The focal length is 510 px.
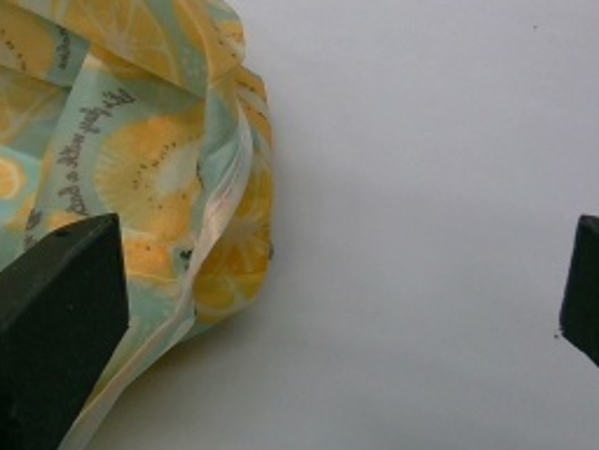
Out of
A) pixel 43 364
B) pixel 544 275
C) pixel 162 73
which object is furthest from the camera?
pixel 544 275

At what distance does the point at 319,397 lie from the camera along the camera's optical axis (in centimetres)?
15.5

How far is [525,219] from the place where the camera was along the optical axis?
7.64 inches

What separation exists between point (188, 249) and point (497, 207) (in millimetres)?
126

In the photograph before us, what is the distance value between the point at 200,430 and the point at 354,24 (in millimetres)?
205

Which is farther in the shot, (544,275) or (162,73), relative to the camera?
(544,275)

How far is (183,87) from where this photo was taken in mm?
150

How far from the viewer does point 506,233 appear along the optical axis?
19.0 centimetres

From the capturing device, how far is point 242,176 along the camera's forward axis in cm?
12.6

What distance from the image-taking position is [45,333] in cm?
6.7

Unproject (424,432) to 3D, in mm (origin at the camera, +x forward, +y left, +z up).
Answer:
(150, -36, -60)

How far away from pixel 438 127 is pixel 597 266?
0.457 feet

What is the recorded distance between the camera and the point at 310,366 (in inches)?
6.29

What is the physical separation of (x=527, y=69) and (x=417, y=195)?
10.2cm

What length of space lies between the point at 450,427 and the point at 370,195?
0.282 ft

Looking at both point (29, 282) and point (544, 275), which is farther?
point (544, 275)

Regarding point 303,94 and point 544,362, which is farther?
point 303,94

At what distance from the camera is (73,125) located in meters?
0.149

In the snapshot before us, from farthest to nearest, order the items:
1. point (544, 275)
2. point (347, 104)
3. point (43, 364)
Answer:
point (347, 104)
point (544, 275)
point (43, 364)

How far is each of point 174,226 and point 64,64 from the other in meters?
0.093

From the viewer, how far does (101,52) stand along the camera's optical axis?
0.160 m

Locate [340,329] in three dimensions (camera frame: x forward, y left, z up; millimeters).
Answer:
(167, -13, -34)

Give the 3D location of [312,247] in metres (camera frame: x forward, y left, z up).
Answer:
(0.184, -0.005, -0.008)
